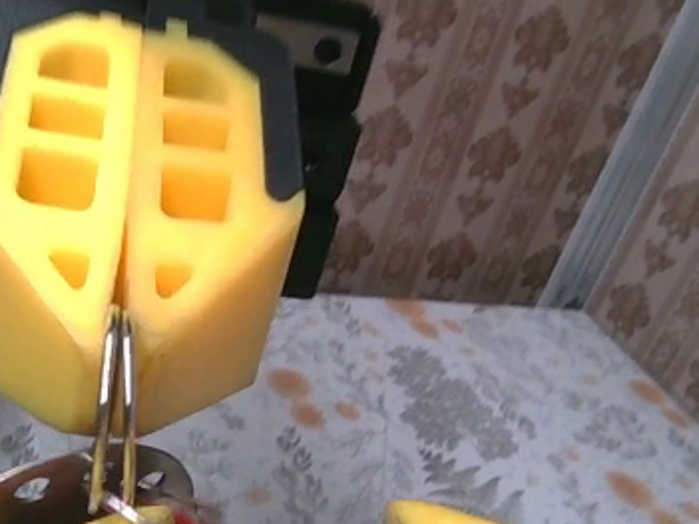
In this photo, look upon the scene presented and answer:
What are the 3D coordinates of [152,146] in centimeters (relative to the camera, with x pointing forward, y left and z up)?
(10.9, 2.8, 1.7)

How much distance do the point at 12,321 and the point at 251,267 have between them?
3.1 centimetres

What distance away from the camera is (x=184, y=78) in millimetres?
126

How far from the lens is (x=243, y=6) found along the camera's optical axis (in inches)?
5.70

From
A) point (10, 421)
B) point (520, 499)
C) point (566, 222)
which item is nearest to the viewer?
point (10, 421)

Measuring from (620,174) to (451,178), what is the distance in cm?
21.7

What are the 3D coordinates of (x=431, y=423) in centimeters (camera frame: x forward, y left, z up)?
(68.9, -6.9, -13.9)

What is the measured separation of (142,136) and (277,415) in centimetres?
54.2

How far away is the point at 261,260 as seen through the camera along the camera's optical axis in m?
0.105

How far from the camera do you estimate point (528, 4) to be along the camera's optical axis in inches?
31.93

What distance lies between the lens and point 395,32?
77.4 cm

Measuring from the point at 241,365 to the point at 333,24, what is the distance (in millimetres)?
85

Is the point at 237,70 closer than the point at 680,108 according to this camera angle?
Yes

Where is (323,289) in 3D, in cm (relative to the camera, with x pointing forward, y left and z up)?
(91.6, 3.2, -3.2)

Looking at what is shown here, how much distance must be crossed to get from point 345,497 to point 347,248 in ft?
1.219

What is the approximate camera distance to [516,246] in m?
0.987

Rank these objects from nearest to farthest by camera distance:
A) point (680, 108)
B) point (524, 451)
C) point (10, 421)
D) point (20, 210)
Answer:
1. point (20, 210)
2. point (10, 421)
3. point (524, 451)
4. point (680, 108)

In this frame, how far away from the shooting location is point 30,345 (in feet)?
0.304

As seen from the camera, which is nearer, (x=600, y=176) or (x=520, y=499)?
(x=520, y=499)

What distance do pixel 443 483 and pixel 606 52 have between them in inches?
20.42

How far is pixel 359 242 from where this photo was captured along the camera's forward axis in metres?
0.898

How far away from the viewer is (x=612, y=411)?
79.6 cm

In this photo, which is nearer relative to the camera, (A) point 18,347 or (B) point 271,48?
(A) point 18,347
